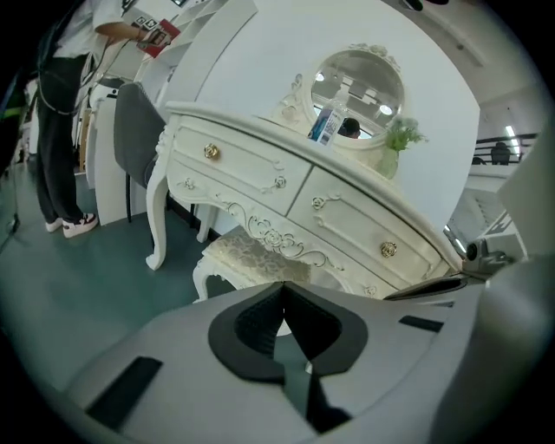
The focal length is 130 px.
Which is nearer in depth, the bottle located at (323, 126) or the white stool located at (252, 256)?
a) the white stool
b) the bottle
b
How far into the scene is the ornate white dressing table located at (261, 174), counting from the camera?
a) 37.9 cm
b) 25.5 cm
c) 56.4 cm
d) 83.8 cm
b
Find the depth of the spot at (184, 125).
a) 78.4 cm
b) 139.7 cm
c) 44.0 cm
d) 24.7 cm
d
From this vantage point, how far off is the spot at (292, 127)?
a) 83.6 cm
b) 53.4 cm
b
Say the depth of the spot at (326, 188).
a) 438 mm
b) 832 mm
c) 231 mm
c
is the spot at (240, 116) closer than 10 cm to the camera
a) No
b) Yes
a
